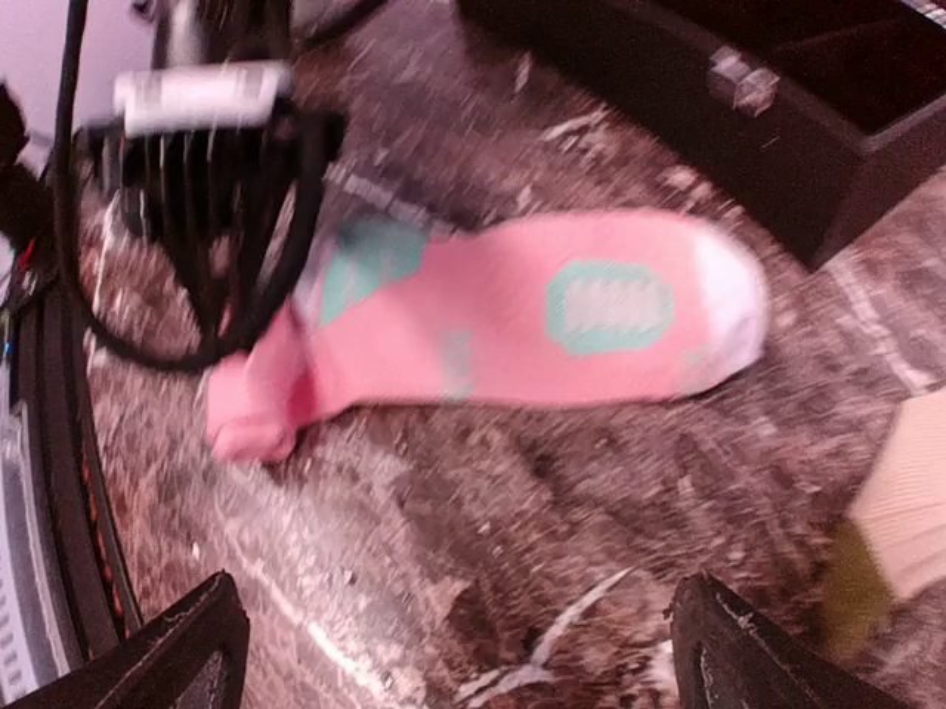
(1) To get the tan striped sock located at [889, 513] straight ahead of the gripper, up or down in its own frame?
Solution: down
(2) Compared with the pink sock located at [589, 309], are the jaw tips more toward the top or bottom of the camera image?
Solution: bottom
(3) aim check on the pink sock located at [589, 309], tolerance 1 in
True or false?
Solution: false
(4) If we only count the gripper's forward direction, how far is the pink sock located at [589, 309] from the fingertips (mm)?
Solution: 122 mm
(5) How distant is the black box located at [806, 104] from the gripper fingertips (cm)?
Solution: 20.2 cm
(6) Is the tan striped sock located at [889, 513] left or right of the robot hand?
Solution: right
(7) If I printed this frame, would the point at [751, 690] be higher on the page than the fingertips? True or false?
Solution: false
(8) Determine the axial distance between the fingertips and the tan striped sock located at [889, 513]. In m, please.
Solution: 0.033 m
